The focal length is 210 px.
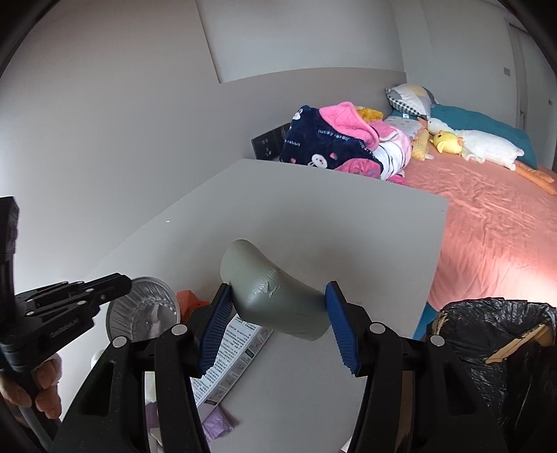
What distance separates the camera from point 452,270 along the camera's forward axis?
21.91 inches

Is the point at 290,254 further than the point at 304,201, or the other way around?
the point at 304,201

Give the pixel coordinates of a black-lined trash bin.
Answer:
(498,348)

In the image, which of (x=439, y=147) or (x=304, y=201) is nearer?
(x=304, y=201)

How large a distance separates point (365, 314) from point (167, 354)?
0.082 meters

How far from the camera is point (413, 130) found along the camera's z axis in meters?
1.033

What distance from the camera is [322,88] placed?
704 millimetres

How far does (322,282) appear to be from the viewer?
217 millimetres

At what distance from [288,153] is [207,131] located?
24.5 cm

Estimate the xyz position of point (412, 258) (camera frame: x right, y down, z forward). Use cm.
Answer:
(15.1, 2.7, 20.8)

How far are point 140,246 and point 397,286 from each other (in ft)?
1.375

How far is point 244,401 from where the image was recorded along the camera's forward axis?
0.138 m

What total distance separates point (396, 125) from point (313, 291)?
1.447 meters

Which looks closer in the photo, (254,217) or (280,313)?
(280,313)

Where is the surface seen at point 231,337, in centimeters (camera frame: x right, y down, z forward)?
(-4.0, 8.5, 15.9)

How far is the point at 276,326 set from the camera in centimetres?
11.3

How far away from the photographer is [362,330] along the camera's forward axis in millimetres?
74

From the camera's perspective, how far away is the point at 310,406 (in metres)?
0.128

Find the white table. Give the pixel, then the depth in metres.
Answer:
(313, 216), 0.302 metres

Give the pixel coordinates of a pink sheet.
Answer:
[487, 223]

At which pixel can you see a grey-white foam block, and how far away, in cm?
[279, 296], 10.4 cm
